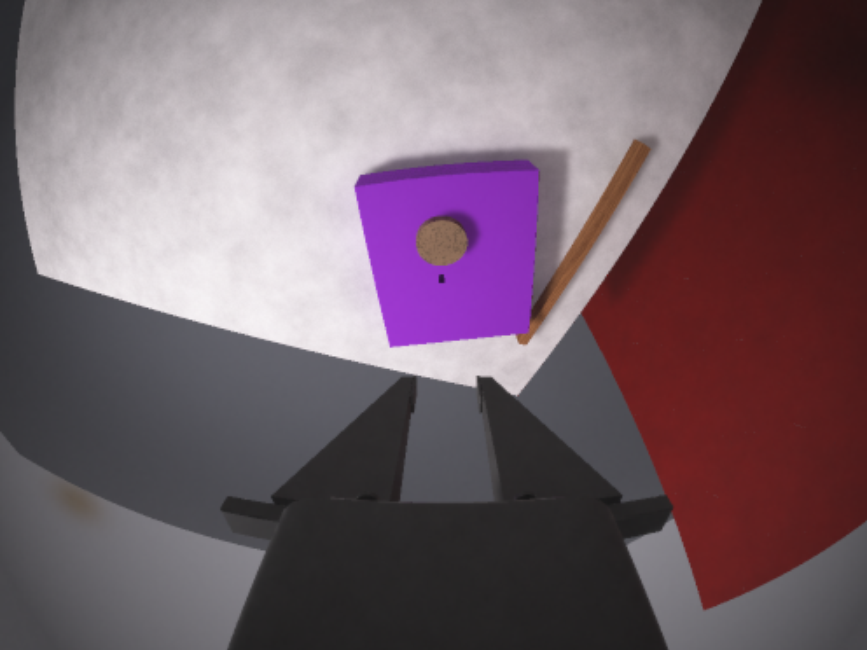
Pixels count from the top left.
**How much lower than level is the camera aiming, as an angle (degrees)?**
Approx. 50 degrees.

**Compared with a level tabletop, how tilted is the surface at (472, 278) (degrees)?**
Approx. 0 degrees.

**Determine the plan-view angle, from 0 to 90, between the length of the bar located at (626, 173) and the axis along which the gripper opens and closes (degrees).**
Approx. 68 degrees.

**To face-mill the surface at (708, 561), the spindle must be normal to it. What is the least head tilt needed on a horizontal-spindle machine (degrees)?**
Approx. 0 degrees.

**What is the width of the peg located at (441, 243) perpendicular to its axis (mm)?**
Approx. 50 millimetres.

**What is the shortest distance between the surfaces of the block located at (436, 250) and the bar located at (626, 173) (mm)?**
Approx. 9 millimetres.

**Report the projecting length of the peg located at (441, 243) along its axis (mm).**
Approx. 12 millimetres.

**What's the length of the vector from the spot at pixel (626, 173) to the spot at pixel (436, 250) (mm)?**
Approx. 223 millimetres.

